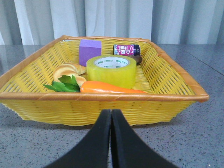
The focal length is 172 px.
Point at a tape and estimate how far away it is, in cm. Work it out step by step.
Location: (111, 71)
Endpoints: (87, 65), (136, 73)
Span in pixels = sqrt((136 - 87)^2 + (73 - 65)^2) = 50 px
Real span: about 10.5 cm
Distance = focal length * real span / span in pixels = 172 * 10.5 / 50 = 36.1 cm
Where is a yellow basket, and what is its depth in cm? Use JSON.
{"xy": [164, 66], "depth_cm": 36.3}
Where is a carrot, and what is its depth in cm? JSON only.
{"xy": [112, 88], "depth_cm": 30.3}
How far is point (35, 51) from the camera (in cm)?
63.8
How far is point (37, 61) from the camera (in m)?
0.353
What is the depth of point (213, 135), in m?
0.263
